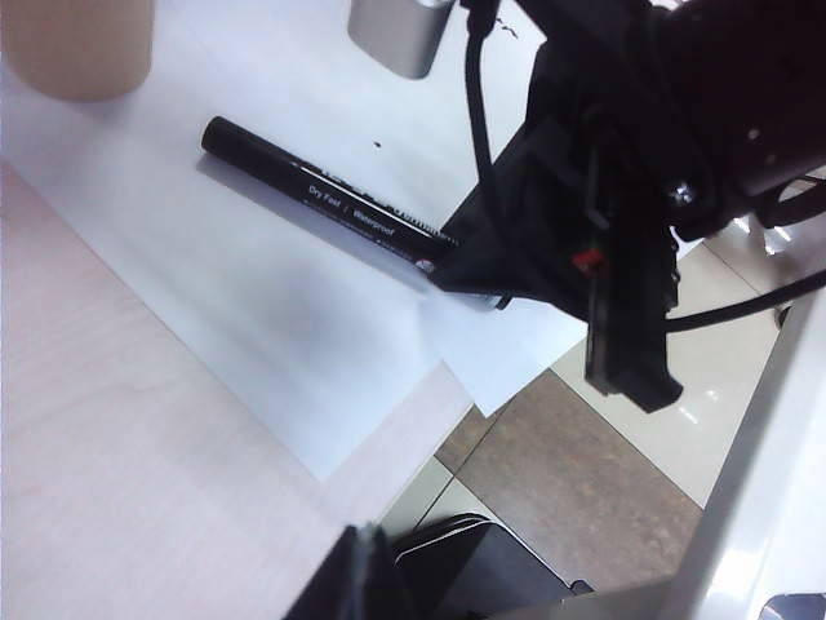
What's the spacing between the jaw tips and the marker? 165mm.
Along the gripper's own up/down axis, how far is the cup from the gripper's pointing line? 62mm up.
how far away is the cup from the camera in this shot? 200mm.
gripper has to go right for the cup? No.
